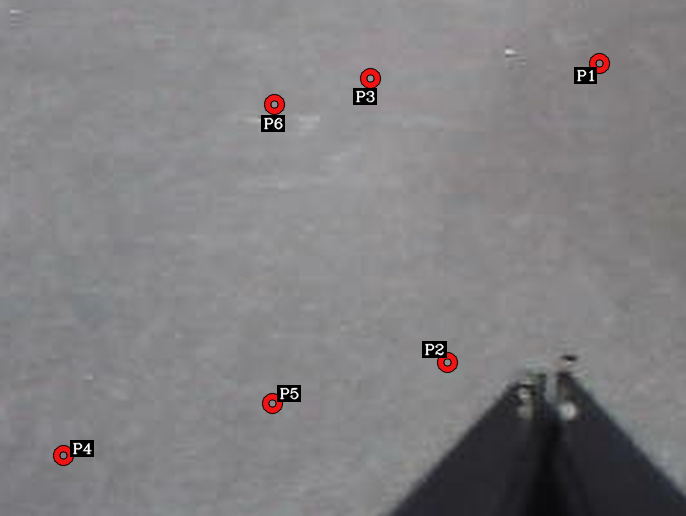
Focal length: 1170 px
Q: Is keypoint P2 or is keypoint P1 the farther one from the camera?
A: That's keypoint P1.
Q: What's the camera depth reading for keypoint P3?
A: I'd estimate 0.442 m.
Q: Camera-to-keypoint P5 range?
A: 0.307 m.
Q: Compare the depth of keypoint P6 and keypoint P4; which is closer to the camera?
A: Keypoint P4 is closer.
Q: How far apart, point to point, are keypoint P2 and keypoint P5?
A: Straight line: 0.046 m.
